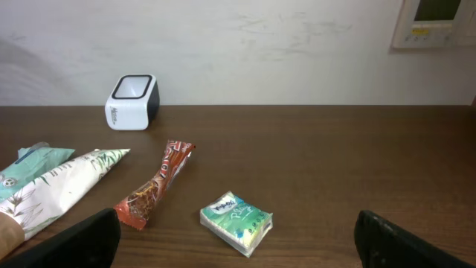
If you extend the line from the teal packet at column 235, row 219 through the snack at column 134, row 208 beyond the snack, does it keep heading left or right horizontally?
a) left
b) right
a)

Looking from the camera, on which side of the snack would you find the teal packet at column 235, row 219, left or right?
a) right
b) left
a)

